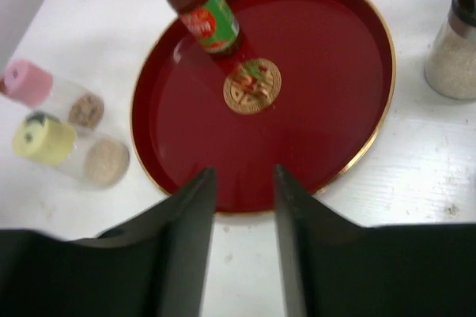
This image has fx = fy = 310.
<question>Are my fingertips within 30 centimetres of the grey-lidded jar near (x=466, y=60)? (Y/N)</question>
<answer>Y.</answer>
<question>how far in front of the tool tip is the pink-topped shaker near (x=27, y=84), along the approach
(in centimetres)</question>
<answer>Around 18.4 centimetres forward.</answer>
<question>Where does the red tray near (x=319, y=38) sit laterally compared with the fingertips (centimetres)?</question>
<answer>Around 7.9 centimetres to the right.</answer>
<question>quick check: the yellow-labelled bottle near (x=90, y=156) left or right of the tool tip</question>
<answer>Confirmed: left.</answer>
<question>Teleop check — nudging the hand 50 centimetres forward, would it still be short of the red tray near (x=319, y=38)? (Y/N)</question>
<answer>N.</answer>
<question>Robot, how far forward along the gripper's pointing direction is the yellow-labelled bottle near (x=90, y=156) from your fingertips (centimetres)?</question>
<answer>Around 11.5 centimetres to go.</answer>
